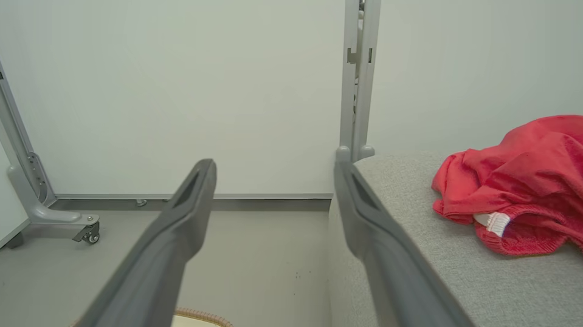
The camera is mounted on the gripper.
depth at the spot at pixel column 545, row 302 ... 27.4 centimeters.
camera-to-spot at pixel column 81, row 256 distance ... 80.7 centimeters.
depth at the spot at pixel column 239, row 118 ... 82.1 centimeters.
camera-to-spot at pixel column 527, row 304 distance ... 27.5 centimeters.
depth to the spot at pixel column 264, row 91 ... 78.7 centimeters.
